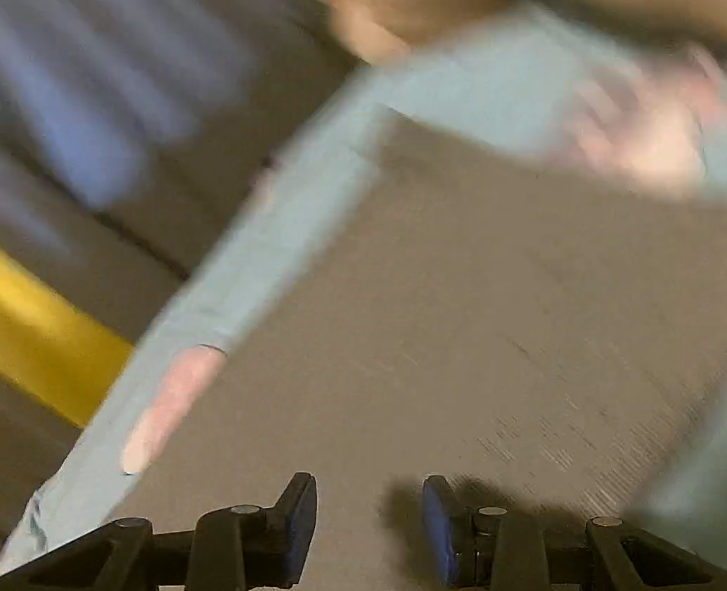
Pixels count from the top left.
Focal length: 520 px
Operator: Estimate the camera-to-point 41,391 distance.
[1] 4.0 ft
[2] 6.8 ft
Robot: [1] 4.0 ft
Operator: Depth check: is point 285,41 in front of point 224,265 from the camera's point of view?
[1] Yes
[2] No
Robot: [2] No
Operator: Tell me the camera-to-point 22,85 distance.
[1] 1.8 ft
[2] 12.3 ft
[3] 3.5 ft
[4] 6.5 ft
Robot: [3] 3.5 ft
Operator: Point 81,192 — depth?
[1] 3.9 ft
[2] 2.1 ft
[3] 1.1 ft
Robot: [1] 3.9 ft
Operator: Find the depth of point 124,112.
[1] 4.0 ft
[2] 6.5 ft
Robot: [1] 4.0 ft
